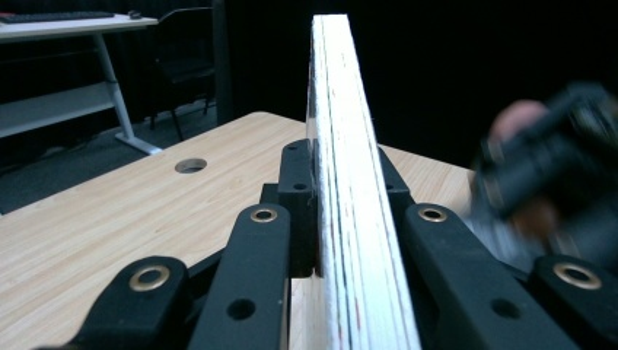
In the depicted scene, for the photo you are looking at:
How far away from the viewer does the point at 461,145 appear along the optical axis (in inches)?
29.29

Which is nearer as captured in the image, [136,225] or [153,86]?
[136,225]

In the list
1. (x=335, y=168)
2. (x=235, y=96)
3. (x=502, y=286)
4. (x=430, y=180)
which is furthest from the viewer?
(x=235, y=96)

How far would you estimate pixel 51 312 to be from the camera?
10.82 inches

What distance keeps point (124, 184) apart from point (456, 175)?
0.492m

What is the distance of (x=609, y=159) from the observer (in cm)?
11.7

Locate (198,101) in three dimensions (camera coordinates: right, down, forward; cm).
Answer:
(-84.6, -57.1, 245.9)

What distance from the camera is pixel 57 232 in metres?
0.362

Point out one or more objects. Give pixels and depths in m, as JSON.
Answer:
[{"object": "book", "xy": [349, 219], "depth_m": 0.068}]

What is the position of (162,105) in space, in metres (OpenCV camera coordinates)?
(-0.967, -0.459, 2.098)

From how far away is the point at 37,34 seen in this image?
1.196 meters

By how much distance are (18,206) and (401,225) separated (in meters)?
1.813

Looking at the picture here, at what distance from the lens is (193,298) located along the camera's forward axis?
0.064m

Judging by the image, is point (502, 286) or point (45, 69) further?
point (45, 69)

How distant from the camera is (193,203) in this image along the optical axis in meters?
0.413

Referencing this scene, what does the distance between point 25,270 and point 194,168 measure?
0.764ft

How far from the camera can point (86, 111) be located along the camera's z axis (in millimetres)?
1687

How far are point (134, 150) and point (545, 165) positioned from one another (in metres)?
1.997
